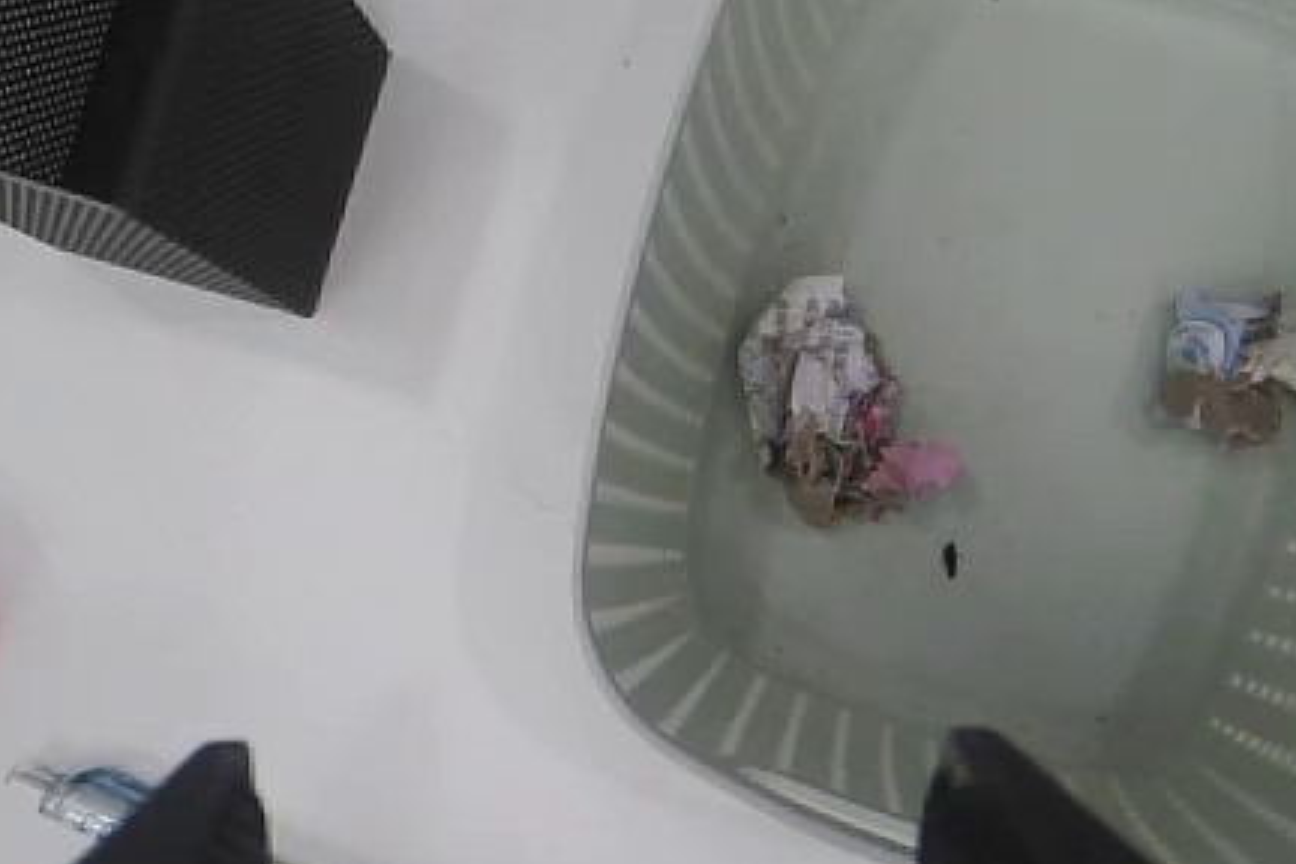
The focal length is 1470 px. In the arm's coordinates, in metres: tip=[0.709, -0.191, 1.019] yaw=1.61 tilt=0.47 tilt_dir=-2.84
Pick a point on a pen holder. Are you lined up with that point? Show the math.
Pen holder: at (67, 16)
Where the gripper would land: (694, 600)
Gap right in the image ~ -0.148 m
Gap up in the image ~ 0.139 m
Image right, in the arm's axes = (cos(yaw), sin(yaw)) = (cos(1.61), sin(1.61)) = (-0.039, 0.999)
Image up, in the arm's axes = (-sin(yaw), cos(yaw)) = (-0.999, -0.039)
Move = gap right * image right + gap up * image up = -0.148 * (-0.039, 0.999) + 0.139 * (-0.999, -0.039) = (-0.133, -0.153) m
New position = tip + move = (0.709, -0.191) + (-0.133, -0.153) = (0.576, -0.344) m
Length of the move = sqrt((-0.133)**2 + (-0.153)**2) = 0.203 m
Lined up (within 0.02 m)? 0.203 >= 0.02, so no
